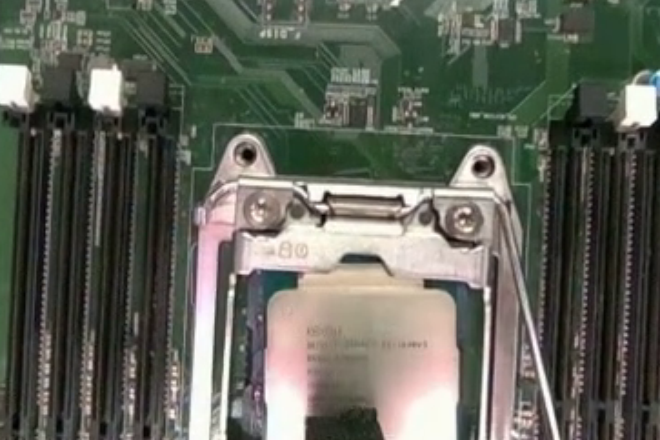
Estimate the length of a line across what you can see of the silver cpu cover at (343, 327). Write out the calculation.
Real size ≈ 7.5 cm
Edge pixels: (195, 322), (517, 334)
Size in pixels = √((517 − 195)² + (334 − 322)²) = 322 px
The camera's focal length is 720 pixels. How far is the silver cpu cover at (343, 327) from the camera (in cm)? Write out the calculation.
Distance from the camera = focal length × real size ÷ size in pixels = 720 × 7.5 ÷ 322 = 16.8 cm
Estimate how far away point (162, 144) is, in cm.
16.8
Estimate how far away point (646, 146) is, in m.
0.162
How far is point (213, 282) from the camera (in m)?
0.167
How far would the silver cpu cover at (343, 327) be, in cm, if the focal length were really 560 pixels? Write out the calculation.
Distance from the camera = focal length × real size ÷ size in pixels = 560 × 7.5 ÷ 322 = 13.0 cm
